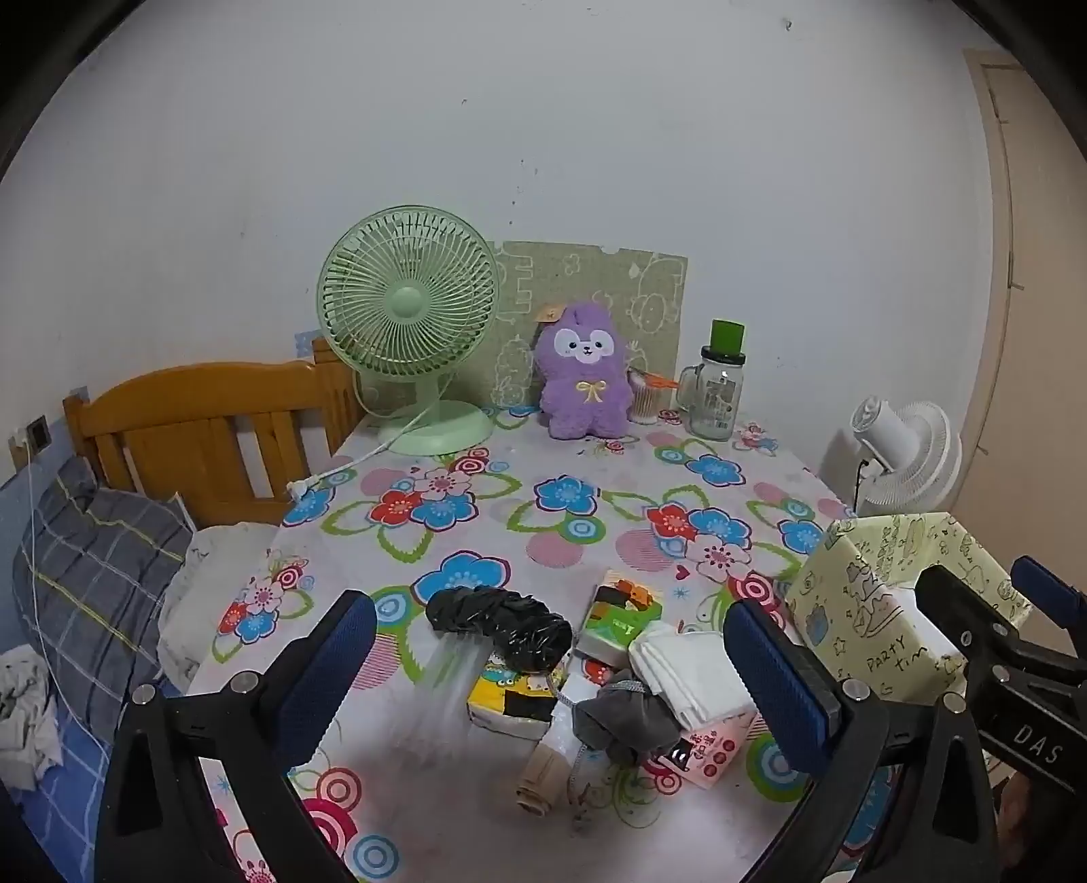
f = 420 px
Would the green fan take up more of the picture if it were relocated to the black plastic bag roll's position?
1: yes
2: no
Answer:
1
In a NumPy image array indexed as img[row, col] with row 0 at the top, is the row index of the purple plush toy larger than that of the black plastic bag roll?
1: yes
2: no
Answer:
2
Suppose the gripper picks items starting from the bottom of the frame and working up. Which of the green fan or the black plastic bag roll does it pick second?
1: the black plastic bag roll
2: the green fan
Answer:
2
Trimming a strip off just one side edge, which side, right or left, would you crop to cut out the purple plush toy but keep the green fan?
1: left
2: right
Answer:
2
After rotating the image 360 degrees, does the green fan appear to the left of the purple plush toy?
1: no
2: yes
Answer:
2
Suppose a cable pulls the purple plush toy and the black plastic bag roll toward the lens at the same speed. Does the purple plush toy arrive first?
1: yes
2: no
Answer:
2
